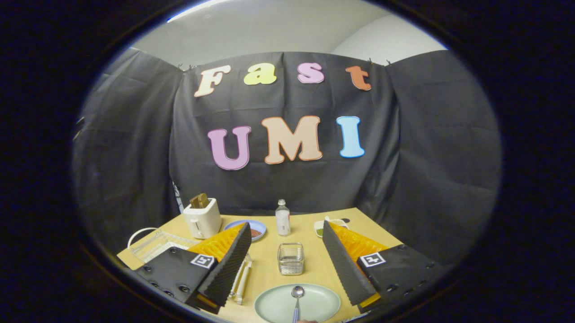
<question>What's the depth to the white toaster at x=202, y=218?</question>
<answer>50.1 cm.</answer>
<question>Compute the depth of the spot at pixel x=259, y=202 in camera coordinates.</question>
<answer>90.6 cm.</answer>
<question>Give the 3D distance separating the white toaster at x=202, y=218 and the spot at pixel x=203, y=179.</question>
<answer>47.2 cm.</answer>
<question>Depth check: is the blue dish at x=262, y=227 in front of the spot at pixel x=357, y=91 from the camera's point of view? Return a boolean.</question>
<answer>True</answer>
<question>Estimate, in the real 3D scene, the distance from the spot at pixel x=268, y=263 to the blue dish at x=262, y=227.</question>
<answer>24.3 cm.</answer>
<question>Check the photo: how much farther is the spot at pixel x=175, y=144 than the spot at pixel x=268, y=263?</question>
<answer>44.4 cm.</answer>
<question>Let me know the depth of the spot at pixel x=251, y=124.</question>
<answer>86.1 cm.</answer>
